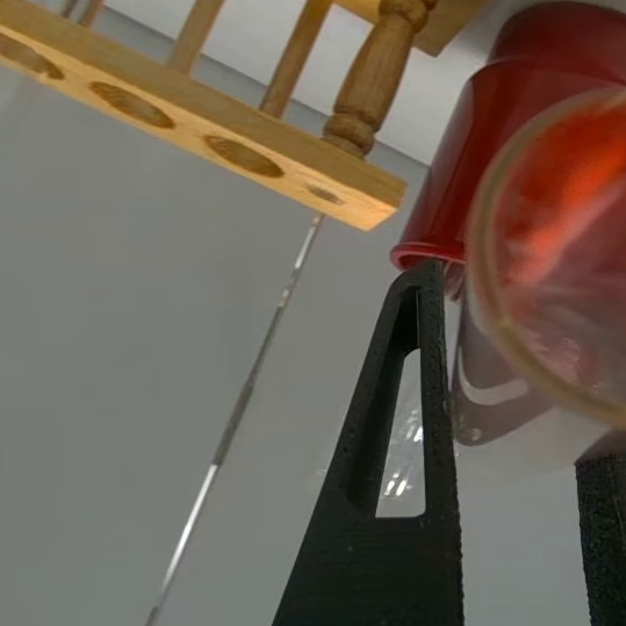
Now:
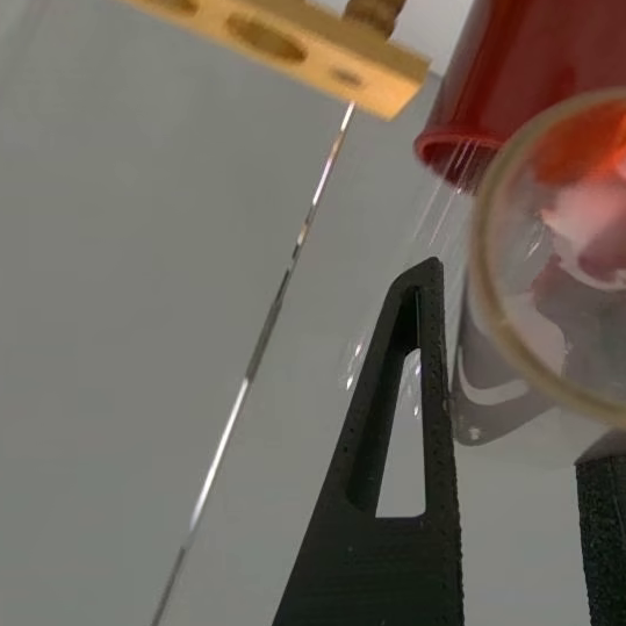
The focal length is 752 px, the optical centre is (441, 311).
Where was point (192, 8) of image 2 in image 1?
[169, 123]
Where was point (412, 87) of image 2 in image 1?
[389, 207]
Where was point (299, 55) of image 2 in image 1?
[276, 170]
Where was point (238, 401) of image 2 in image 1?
[207, 482]
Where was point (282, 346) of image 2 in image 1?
[253, 428]
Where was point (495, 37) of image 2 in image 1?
[473, 153]
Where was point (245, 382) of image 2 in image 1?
[213, 467]
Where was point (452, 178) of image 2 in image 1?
hidden
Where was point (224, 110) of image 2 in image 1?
[202, 190]
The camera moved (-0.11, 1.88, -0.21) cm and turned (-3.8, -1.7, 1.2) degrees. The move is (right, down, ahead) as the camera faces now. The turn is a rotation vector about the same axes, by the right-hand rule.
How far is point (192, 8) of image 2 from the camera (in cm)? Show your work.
In image 1: (169, 123)
Lens distortion: small
Without the rotation = (169, 123) rotated by (3.8, 1.7, -1.2) degrees = (185, 77)
Shift in y = 77 - 8 = 69 px
Pixels from centre = 77 - 311 = -234 px
Depth = (focal length * move down - pixels from centre * move ahead) / shift = (752 * 1.88 - (-234) * (-0.21)) / 69 = (1413.76 - 49.14) / 69 = 1364.62 / 69 = 19.8 cm
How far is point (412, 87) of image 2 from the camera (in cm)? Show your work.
In image 1: (389, 207)
Lens distortion: small
Without the rotation = (389, 207) rotated by (3.8, 1.7, -1.2) degrees = (408, 157)
Shift in y = 157 - 87 = 70 px
Pixels from centre = 157 - 311 = -154 px
Depth = (focal length * move down - pixels from centre * move ahead) / shift = (752 * 1.88 - (-154) * (-0.21)) / 70 = (1413.76 - 32.34) / 70 = 1381.42 / 70 = 19.7 cm
